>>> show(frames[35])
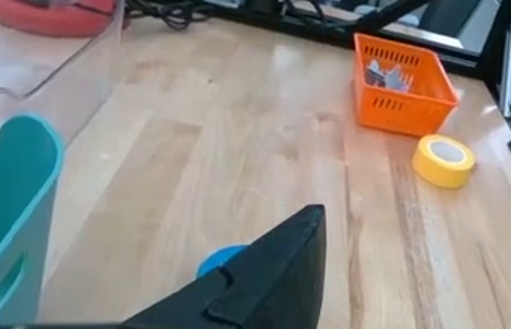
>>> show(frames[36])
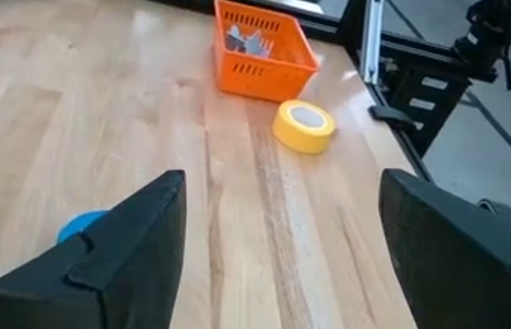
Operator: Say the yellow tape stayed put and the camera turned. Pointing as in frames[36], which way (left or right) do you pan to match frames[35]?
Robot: left
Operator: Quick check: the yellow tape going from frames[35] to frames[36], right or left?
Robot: left
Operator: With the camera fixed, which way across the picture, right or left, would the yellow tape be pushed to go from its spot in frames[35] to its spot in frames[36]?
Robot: left
